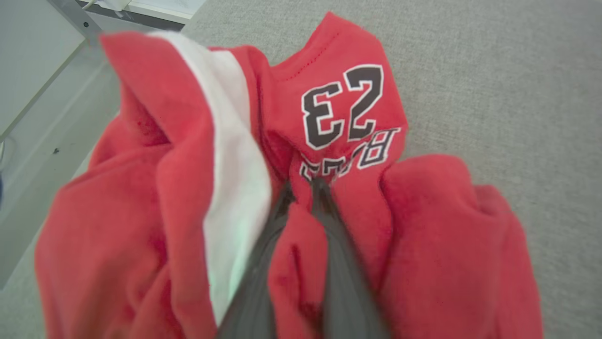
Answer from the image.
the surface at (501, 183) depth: 10 centimetres
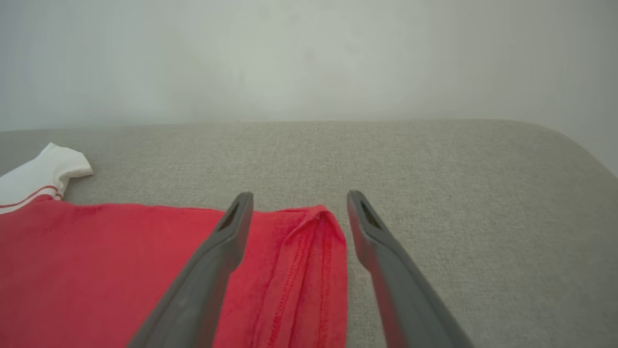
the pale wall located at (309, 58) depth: 40 centimetres
